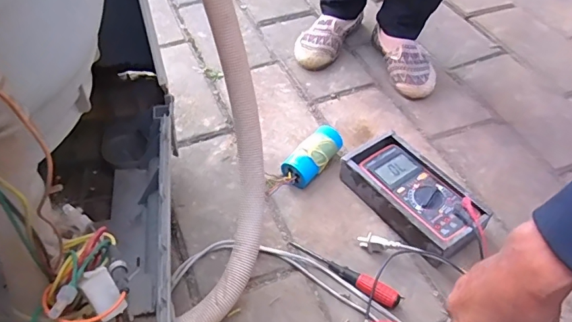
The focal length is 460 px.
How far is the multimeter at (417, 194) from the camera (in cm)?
67.5
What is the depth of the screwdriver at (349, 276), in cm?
61.8
